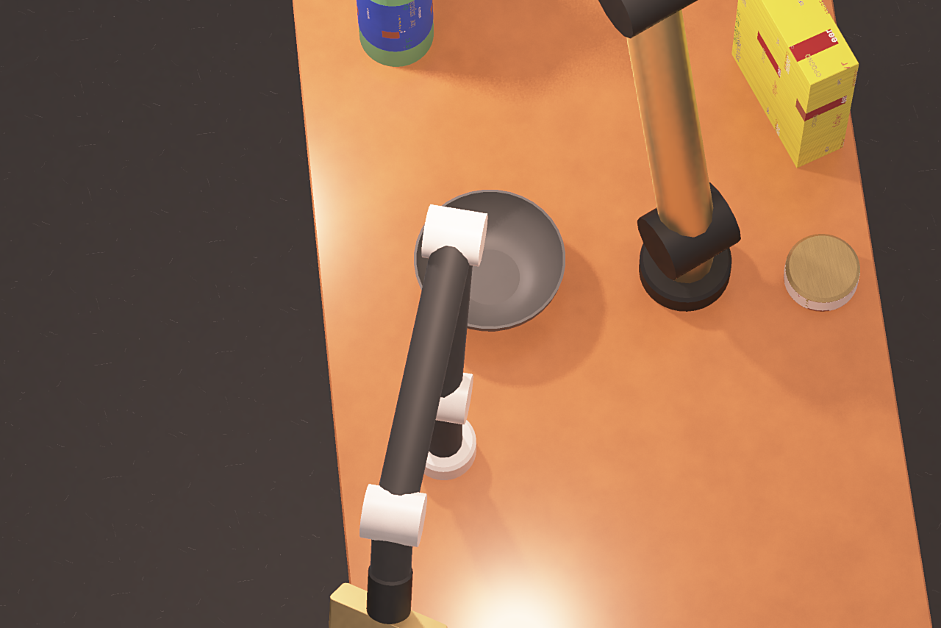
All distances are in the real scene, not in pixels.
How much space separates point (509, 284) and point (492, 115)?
216 mm

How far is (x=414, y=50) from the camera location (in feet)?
14.510

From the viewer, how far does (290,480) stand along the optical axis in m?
5.254

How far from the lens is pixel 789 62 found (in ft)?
13.891

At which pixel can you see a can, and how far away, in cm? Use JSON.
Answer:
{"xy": [821, 272], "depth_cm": 430.6}

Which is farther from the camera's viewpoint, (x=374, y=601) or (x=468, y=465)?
(x=468, y=465)

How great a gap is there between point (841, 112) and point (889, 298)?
1077 mm

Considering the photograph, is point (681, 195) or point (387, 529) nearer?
point (387, 529)

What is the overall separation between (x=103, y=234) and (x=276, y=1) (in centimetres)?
44.0

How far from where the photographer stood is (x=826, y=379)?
429.4 centimetres

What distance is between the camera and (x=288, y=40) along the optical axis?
551.4 cm

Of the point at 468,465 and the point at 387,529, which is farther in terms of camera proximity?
the point at 468,465

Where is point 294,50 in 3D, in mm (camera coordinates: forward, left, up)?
(5508, 255, 382)

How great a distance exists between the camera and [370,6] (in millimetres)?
4325

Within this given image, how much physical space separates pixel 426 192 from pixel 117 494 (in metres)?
1.041

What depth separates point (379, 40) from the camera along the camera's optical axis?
4.393m

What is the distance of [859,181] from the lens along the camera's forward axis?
14.396ft

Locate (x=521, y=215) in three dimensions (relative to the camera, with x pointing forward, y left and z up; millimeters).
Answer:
(4342, -58, 112)
